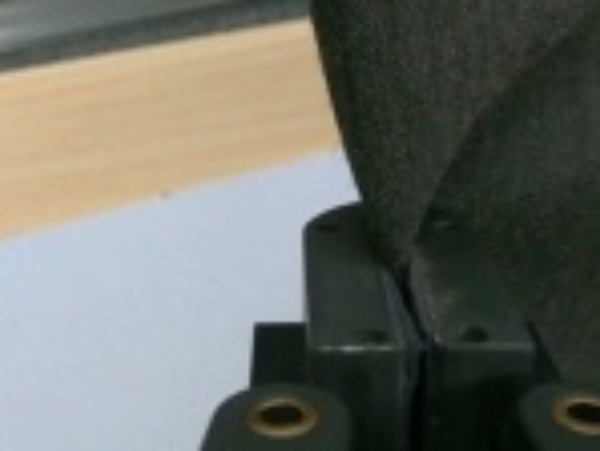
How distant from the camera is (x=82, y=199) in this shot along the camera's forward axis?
1.254 feet

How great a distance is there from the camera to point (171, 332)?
1.105 ft

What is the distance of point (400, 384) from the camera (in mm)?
81

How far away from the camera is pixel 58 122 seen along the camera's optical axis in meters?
0.403

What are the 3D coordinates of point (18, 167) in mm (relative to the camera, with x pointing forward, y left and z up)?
(383, 123, 26)

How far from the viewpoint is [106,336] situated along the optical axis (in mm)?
328

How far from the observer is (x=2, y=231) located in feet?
1.187

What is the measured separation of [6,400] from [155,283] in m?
0.072

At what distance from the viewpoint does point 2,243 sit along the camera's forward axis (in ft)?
1.108

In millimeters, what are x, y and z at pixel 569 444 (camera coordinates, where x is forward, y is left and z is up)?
(67, -21, -17)

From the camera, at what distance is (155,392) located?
0.321 metres

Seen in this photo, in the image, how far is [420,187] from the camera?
0.104 m

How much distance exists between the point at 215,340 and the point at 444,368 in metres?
0.266

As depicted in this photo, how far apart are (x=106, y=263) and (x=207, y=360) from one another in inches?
2.19

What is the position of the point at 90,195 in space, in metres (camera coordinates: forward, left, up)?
(0.386, 0.092, 0.013)
